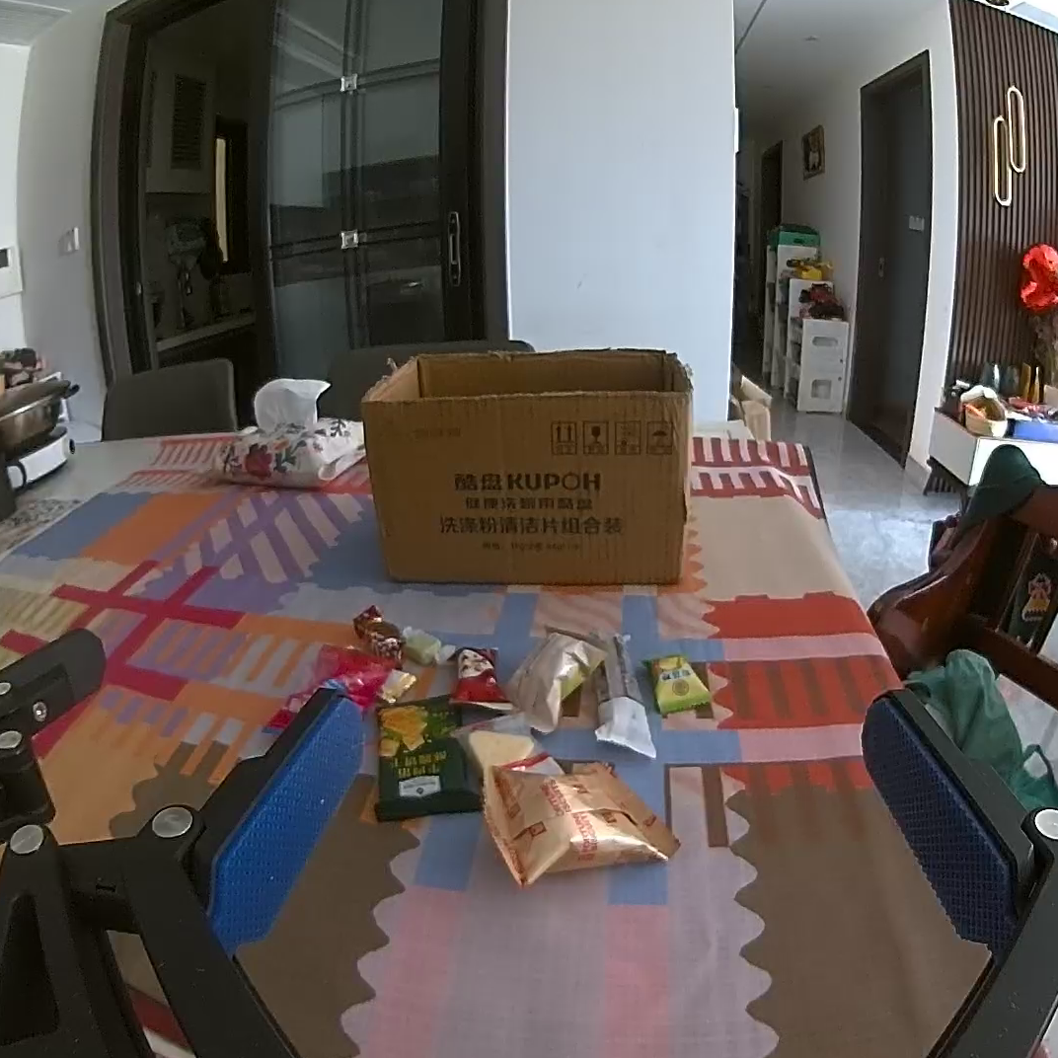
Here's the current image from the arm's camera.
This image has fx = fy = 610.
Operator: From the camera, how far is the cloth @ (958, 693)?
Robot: 0.466 m.
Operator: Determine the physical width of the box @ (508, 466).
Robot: 0.227 m.
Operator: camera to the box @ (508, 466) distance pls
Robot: 0.414 m.
